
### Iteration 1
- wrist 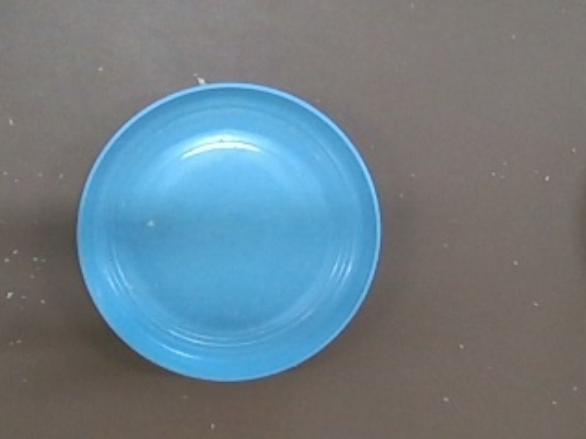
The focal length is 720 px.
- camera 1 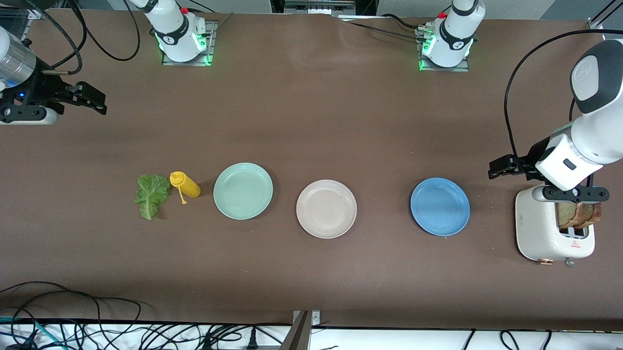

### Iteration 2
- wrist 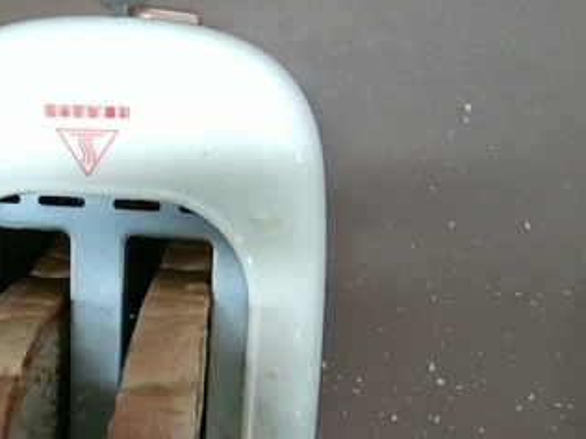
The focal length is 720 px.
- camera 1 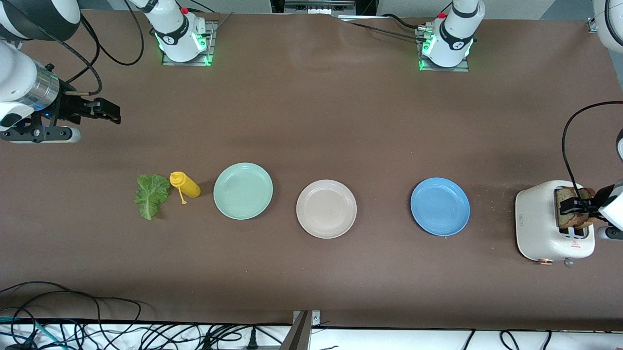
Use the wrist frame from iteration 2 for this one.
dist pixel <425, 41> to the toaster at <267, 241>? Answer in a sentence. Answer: The actual distance between pixel <425, 41> and the toaster at <267, 241> is close to 7.5 in.
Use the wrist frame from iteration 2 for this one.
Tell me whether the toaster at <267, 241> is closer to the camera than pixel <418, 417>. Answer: Yes
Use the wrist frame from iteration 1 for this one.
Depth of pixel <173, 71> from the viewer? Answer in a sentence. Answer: Pixel <173, 71> lies at roughly 18.4 in from the camera.
